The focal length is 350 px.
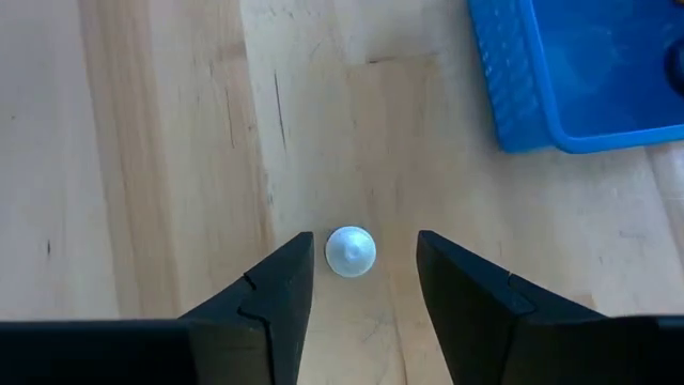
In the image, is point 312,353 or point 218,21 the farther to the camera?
point 218,21

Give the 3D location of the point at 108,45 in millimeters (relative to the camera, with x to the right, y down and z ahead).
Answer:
(-112, -71, 165)

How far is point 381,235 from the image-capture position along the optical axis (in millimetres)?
155

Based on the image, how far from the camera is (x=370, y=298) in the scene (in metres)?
0.151

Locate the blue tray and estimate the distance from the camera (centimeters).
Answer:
(578,74), 16.5 centimeters

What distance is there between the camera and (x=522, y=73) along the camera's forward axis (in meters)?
0.120

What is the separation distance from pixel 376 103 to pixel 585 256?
4.63 inches

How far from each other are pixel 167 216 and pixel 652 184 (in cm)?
22.4

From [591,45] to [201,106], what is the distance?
19.1 centimetres

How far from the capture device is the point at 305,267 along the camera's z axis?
0.086 m

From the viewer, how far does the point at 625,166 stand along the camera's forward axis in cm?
16.1

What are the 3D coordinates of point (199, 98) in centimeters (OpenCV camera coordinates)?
(-6.6, -4.4, 16.2)

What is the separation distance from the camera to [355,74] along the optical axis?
0.165 metres

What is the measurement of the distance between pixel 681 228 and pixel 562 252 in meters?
0.057

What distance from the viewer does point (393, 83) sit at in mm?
165

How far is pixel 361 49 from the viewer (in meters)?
0.167

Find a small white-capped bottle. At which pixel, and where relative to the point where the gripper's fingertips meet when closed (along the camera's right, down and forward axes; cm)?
[350,251], offset (-0.7, 0.2, 0.8)
